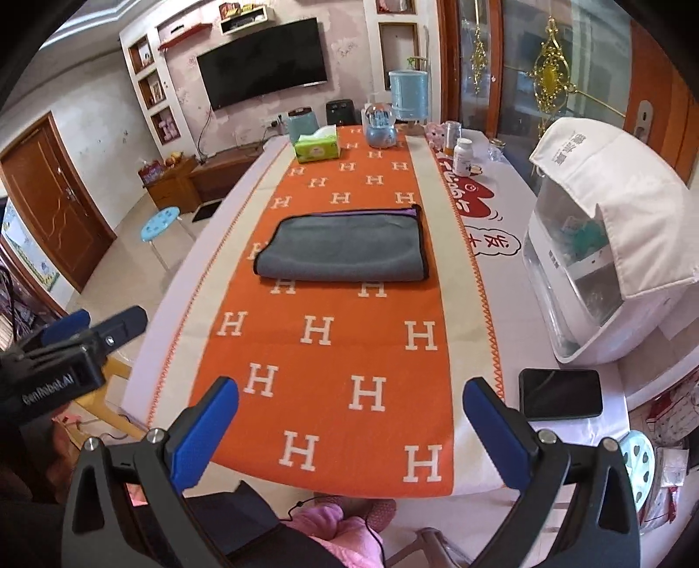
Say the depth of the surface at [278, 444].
292 millimeters.
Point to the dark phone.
[562, 393]
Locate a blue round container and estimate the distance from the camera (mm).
[381, 131], 717 millimeters
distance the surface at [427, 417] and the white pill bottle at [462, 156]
614 millimeters.
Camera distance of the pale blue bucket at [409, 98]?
703 millimeters.
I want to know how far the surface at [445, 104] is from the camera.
1292 millimeters.
